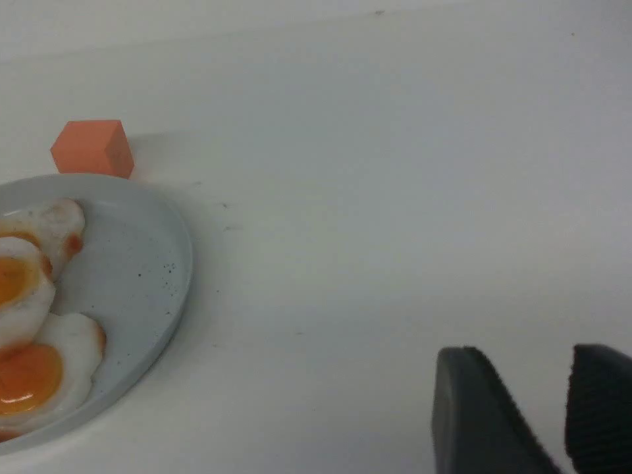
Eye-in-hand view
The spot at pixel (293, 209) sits thirty-six centimetres from the camera.
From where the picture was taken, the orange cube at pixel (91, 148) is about thirty-six centimetres away.
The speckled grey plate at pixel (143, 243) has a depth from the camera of thirty-four centimetres.
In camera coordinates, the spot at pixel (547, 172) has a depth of thirty-seven centimetres.
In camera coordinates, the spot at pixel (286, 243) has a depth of thirty-four centimetres.
